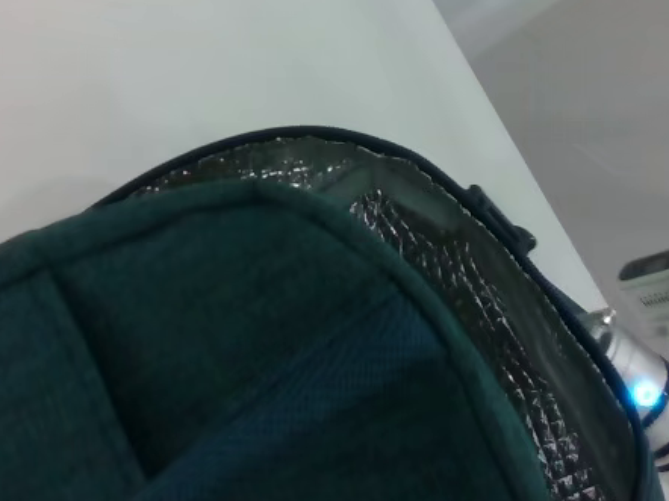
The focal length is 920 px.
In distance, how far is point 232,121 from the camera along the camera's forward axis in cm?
52.3

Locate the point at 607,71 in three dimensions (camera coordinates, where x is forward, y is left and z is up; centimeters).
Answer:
(152.3, -44.8, 29.4)

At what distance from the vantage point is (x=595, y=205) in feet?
5.29

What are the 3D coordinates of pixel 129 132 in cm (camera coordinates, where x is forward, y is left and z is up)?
(44.8, 10.0, 5.8)

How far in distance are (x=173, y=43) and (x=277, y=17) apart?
129 mm

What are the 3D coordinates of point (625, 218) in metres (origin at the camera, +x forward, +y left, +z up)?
(1.598, -0.498, 0.055)

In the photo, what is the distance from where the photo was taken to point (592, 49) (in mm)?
1521

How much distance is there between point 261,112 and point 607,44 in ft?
3.62

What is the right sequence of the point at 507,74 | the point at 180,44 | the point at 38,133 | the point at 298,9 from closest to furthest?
the point at 38,133 → the point at 180,44 → the point at 298,9 → the point at 507,74

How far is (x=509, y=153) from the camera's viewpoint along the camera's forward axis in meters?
0.85

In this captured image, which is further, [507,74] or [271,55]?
[507,74]

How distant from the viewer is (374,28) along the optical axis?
74.2 cm

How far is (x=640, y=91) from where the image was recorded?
1512 mm

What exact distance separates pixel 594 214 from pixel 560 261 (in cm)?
83.5

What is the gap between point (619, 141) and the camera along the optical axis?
1.55m

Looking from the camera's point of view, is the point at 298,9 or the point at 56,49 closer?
the point at 56,49

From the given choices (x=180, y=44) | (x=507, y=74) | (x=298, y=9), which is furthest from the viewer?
(x=507, y=74)

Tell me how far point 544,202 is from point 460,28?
1.956ft

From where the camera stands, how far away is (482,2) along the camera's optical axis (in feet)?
4.29

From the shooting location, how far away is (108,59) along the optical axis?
460 millimetres

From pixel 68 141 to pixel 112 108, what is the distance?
0.04 m

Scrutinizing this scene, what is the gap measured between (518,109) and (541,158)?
0.310 feet
